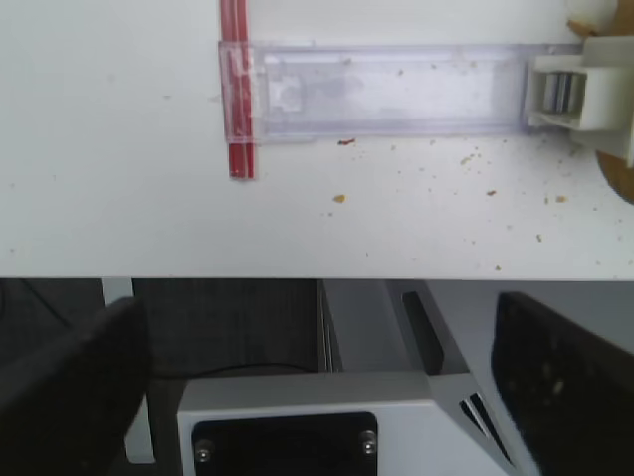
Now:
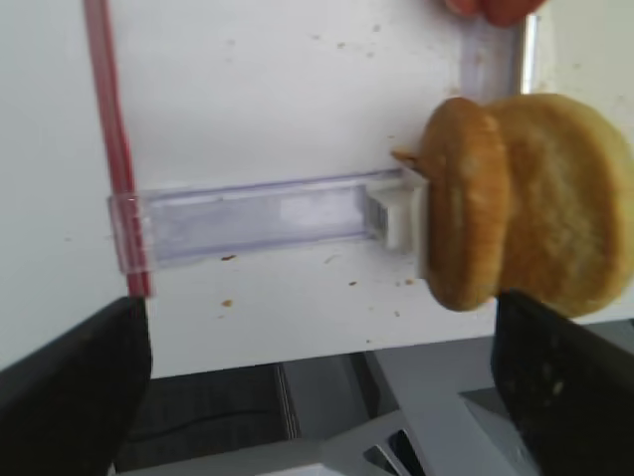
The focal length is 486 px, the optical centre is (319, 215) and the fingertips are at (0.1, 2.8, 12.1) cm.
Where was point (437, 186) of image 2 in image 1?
out of view
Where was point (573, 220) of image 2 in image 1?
out of view
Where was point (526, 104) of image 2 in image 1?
out of view
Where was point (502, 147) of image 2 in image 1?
out of view
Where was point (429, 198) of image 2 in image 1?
out of view
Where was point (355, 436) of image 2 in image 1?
[447, 383]
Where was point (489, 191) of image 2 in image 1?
out of view
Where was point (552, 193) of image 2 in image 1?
out of view
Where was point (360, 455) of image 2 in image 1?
[458, 405]
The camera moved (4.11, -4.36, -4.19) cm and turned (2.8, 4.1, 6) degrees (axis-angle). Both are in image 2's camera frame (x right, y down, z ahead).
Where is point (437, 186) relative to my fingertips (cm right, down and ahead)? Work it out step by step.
Match in image 1: out of view, so can't triangulate
Depth ≈ 19.0 cm
Right of the camera = (x − centre x) × depth / focal length = (437 − 319) × 19.0 / 486 = 4.6 cm
Down from the camera = (y − centre y) × depth / focal length = (186 − 215) × 19.0 / 486 = -1.1 cm
From the fingertips = (right, down, depth) − fingertips = (4.6, -1.1, 19.0) − (0.1, 2.8, 12.1) = (4.5, -3.9, 6.9) cm
Between the fingers? no
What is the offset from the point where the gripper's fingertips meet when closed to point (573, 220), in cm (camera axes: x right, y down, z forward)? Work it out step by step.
Match in image 1: out of view, so can't triangulate
Depth ≈ 17.3 cm
Right of the camera = (x − centre x) × depth / focal length = (573 − 319) × 17.3 / 486 = 9.0 cm
Down from the camera = (y − centre y) × depth / focal length = (220 − 215) × 17.3 / 486 = 0.2 cm
From the fingertips = (right, down, depth) − fingertips = (9.0, 0.2, 17.3) − (0.1, 2.8, 12.1) = (8.9, -2.6, 5.2) cm
Between the fingers? no
